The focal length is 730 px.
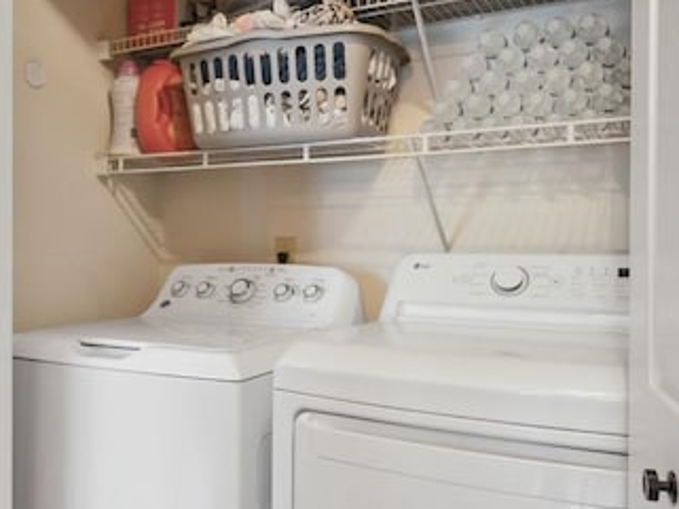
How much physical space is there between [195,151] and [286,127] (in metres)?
0.37

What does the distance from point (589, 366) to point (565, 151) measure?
85 cm

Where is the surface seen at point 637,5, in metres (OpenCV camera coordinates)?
(0.42, -0.35, 1.07)

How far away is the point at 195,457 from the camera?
147 cm

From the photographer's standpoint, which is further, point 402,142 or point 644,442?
point 402,142

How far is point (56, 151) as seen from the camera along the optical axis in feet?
6.80

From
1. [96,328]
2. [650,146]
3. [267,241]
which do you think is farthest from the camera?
[267,241]

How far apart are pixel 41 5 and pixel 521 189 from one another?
1.45 m

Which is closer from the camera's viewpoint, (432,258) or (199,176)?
(432,258)

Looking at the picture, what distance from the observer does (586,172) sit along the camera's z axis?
1933mm

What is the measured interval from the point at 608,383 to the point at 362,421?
1.38 ft

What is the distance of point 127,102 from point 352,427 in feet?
4.37

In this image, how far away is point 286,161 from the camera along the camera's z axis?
196 centimetres

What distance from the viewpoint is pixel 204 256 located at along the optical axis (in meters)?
2.43

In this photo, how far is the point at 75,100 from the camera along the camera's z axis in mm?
2143

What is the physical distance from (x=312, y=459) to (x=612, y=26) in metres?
1.25

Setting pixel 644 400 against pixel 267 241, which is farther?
pixel 267 241

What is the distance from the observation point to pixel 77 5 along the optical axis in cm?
216

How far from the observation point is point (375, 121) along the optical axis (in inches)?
77.1

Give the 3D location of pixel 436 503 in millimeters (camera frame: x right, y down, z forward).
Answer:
(163, 428, 1263)

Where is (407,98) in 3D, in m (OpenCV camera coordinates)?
(0.19, -0.45, 2.14)

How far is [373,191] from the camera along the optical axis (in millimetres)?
2185

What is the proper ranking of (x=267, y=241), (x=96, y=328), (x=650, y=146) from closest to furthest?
1. (x=650, y=146)
2. (x=96, y=328)
3. (x=267, y=241)
